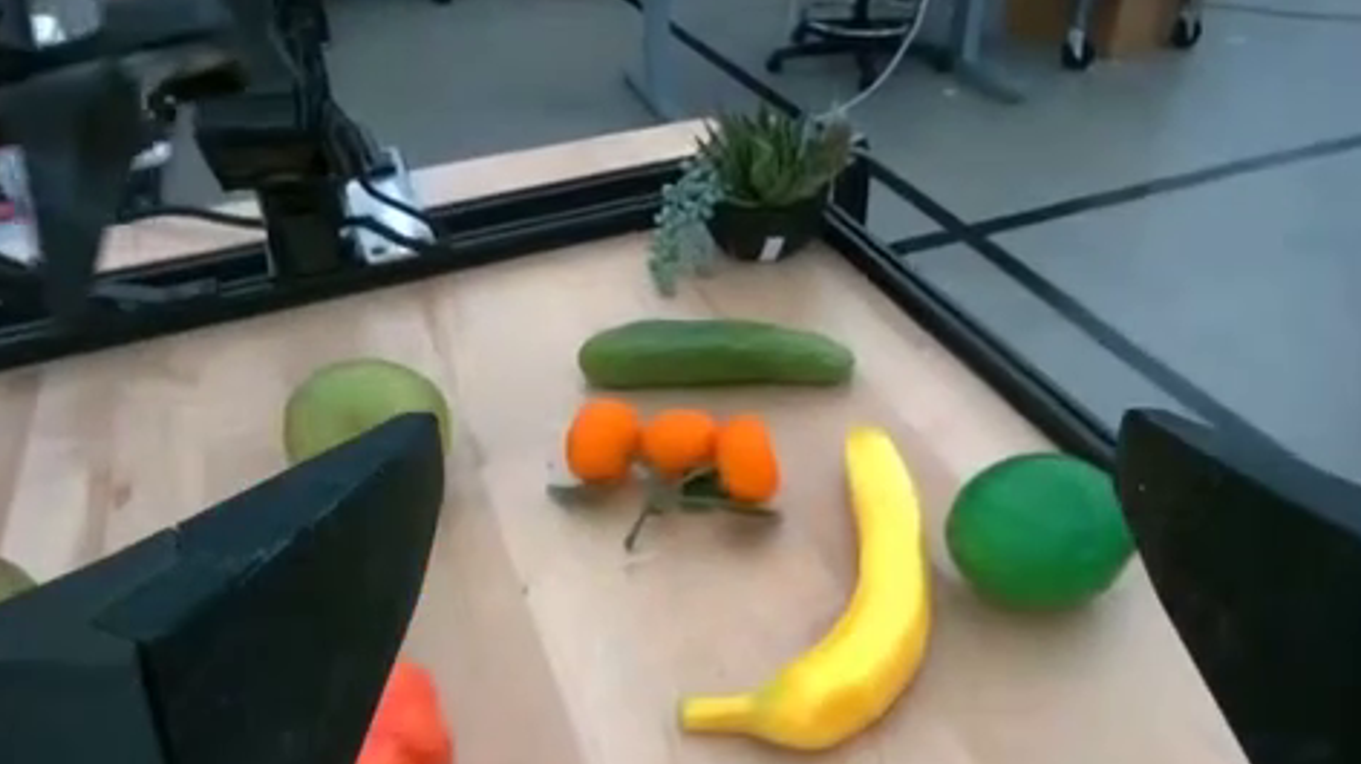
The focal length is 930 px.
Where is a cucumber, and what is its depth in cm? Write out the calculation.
Position in the image: (661, 353)
Opposite edges: (581, 354), (849, 354)
Apparent span = 849 - 581 = 268 px
Actual span: about 16.0 cm
Distance = focal length * actual span / apparent span = 930 * 16.0 / 268 = 55.5 cm
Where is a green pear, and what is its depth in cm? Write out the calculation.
Position in the image: (358, 393)
Opposite edges: (287, 415), (442, 400)
Apparent span = sqrt((442 - 287)^2 + (415 - 400)^2) = 156 px
Actual span: about 7.5 cm
Distance = focal length * actual span / apparent span = 930 * 7.5 / 156 = 44.7 cm
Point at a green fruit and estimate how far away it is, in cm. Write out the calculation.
Position in the image: (1039, 540)
Opposite edges: (1009, 459), (1061, 605)
Apparent span = sqrt((1061 - 1009)^2 + (605 - 459)^2) = 155 px
Actual span: about 6.5 cm
Distance = focal length * actual span / apparent span = 930 * 6.5 / 155 = 39.0 cm
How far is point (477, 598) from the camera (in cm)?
43.5
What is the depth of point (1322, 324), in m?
2.063
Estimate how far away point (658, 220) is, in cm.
69.6
